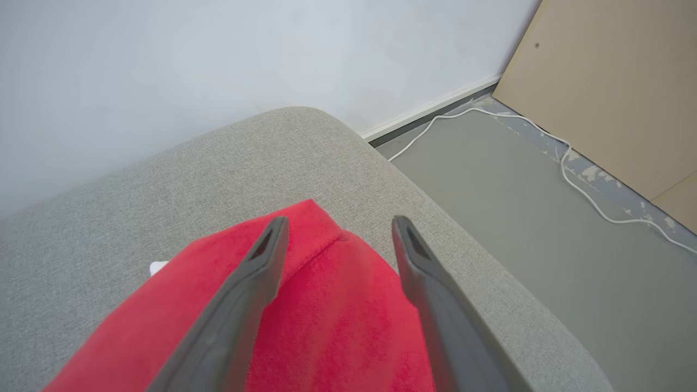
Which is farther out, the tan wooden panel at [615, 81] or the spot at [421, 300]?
tan wooden panel at [615, 81]
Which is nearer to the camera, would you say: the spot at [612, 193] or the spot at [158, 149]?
spot at [158, 149]
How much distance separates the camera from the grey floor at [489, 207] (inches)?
24.7
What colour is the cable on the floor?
White
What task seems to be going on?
Handling or folding cloth
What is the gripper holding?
The gripper is open and doesn't appear to be holding anything.
